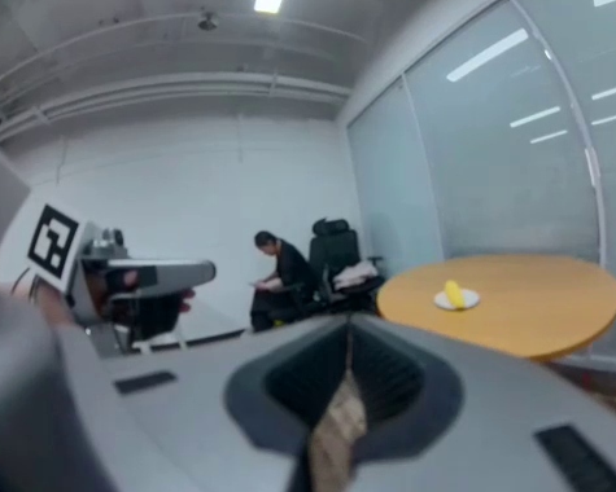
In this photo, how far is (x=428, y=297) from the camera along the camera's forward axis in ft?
2.155

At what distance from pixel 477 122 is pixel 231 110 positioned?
2721 mm

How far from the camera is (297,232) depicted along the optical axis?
237.7 centimetres

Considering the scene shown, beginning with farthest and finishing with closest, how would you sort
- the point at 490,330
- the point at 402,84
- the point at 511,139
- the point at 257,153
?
the point at 257,153 > the point at 402,84 > the point at 511,139 > the point at 490,330

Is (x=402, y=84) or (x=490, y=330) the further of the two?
(x=402, y=84)

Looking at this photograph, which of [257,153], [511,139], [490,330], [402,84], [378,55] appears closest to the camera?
[490,330]

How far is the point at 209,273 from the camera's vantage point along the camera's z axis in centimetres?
19.2

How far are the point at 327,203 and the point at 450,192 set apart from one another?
1527 mm

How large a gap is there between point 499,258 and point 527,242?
20.1cm

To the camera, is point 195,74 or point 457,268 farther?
point 195,74

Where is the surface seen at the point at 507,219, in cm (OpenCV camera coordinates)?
(118.2, -12.8, 78.9)

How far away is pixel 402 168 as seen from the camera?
155.8 cm

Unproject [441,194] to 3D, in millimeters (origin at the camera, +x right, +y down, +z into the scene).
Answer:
(1009, -379, 1227)

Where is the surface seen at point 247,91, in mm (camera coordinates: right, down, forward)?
(-769, -1710, 1823)

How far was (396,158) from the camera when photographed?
1.597 metres

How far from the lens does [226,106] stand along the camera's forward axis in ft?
7.140

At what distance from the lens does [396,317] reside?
57.4 centimetres

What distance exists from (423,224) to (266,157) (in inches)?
77.27

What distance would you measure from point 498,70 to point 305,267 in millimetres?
2062

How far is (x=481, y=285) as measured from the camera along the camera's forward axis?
590 millimetres

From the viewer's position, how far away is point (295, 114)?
7.775 ft

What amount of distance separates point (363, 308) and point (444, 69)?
8.226 feet

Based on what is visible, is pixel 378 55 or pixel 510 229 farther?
pixel 378 55
